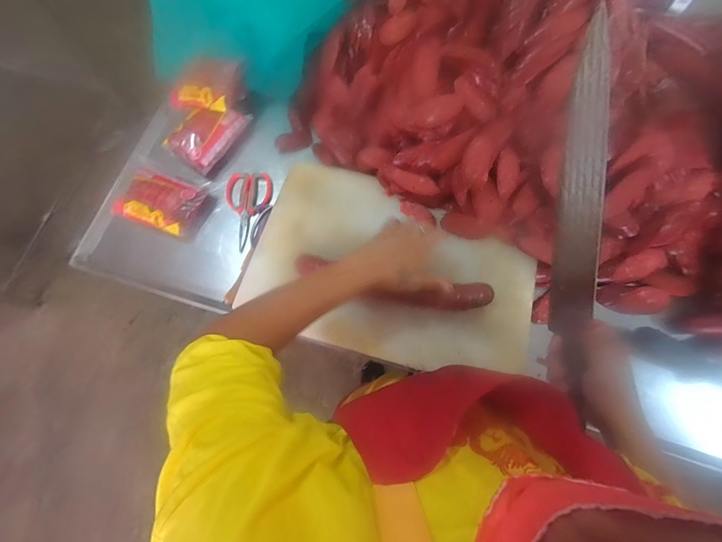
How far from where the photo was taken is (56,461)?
4.116 feet

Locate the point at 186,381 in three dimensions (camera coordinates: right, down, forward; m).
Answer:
(-0.149, 0.094, 0.271)

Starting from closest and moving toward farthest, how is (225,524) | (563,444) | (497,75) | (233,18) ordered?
(225,524), (563,444), (497,75), (233,18)

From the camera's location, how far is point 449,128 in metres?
0.470

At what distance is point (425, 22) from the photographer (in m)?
0.486

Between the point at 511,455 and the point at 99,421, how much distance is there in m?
1.691

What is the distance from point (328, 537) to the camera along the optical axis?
0.154 meters

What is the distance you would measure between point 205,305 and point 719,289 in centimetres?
83.4

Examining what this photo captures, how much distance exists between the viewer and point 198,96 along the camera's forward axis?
57.1cm

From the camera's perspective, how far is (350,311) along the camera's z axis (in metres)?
0.474

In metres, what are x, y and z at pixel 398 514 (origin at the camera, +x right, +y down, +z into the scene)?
(0.020, 0.131, 0.170)

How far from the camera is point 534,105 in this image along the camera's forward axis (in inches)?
17.41

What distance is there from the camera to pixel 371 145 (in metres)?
0.526

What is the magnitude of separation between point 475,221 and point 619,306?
0.274 metres

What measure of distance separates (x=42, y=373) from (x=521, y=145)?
6.246 feet

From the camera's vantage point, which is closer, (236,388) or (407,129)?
(236,388)

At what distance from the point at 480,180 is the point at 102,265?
2.130ft

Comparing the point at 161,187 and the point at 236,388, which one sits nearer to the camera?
the point at 236,388

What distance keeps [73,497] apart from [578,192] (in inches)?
75.21

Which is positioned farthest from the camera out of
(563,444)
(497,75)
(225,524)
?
(497,75)

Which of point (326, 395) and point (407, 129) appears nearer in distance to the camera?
point (407, 129)

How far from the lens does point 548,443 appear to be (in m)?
0.243

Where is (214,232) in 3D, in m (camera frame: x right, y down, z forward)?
(-0.258, -0.067, 0.555)
